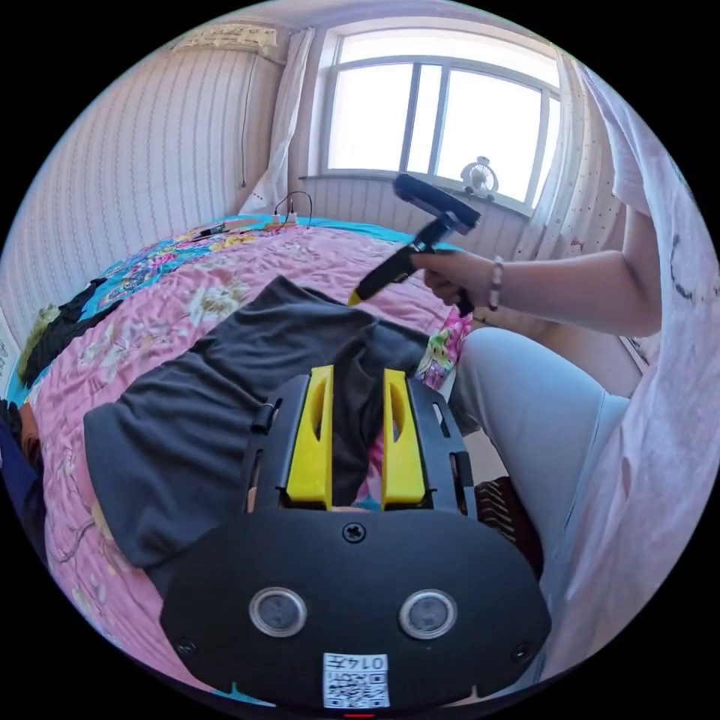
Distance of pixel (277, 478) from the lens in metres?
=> 0.06 metres
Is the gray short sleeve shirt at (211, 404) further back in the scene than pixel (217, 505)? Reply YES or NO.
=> YES
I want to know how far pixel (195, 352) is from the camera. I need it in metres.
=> 0.34 metres
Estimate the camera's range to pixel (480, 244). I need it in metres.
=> 1.57 metres
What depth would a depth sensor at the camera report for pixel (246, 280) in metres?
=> 0.57 metres
